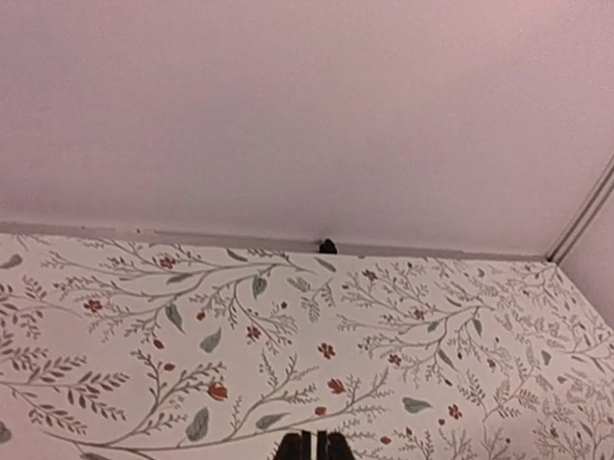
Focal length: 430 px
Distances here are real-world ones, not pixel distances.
The vector from point (380, 93) to point (158, 90) has a length of 9 inches.
Point (472, 303) lies at roughly 22 inches from the camera.
As far as I can tell, point (90, 87) is 13 inches from the camera.
Point (158, 90) sits 14 inches from the camera.
Of point (380, 93) and point (143, 113), the one in front from the camera's view is point (143, 113).
